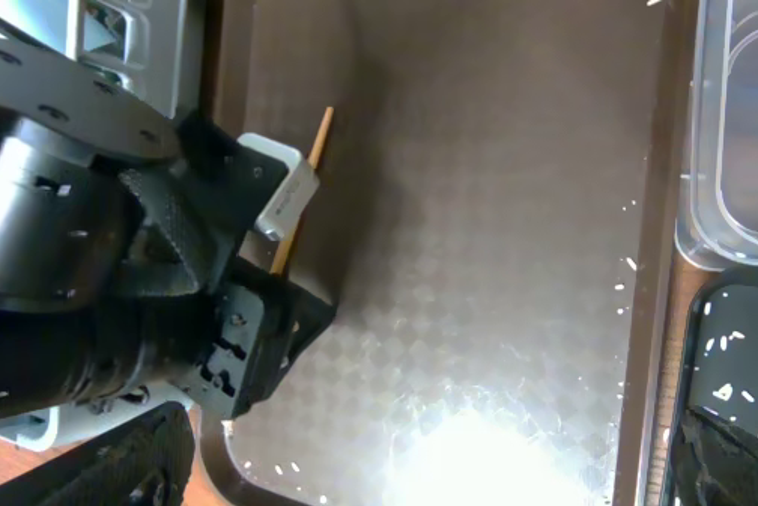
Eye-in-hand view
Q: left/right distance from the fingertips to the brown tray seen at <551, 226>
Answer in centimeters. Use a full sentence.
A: Laterally, the brown tray seen at <551, 226> lies away from the gripper tips by 6.8 cm right.
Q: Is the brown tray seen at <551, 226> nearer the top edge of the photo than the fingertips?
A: Yes.
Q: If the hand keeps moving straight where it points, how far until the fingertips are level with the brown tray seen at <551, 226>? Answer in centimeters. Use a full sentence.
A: Looking down the gripper's axis, the fingertips are behind the brown tray seen at <551, 226> by 18.2 cm.
